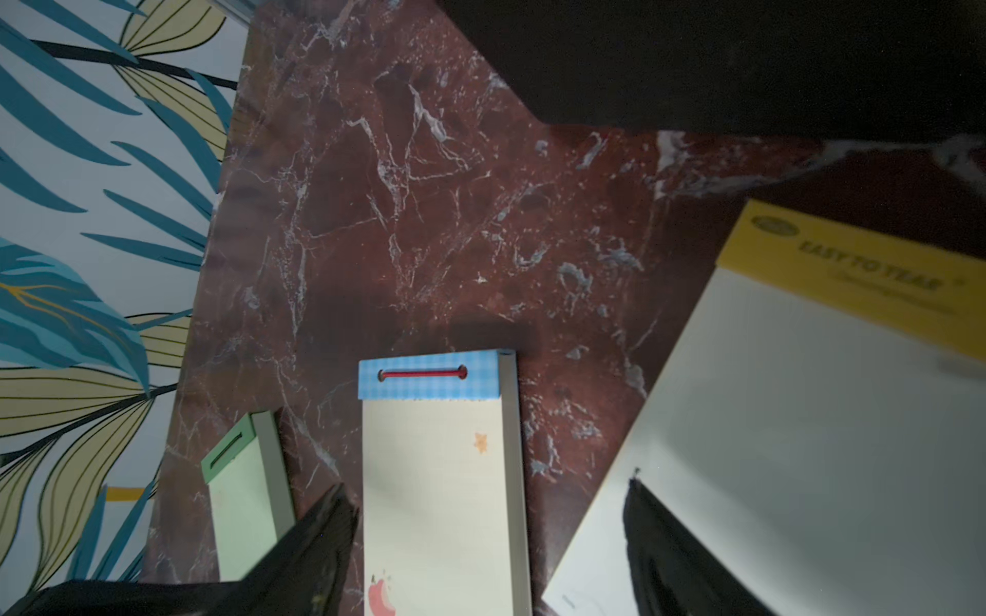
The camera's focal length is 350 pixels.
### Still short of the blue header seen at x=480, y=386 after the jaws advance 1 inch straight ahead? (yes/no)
yes

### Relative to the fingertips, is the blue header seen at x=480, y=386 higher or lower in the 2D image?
higher

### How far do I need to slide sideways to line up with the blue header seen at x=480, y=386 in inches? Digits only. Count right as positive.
-0.1

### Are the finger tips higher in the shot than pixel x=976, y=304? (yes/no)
no

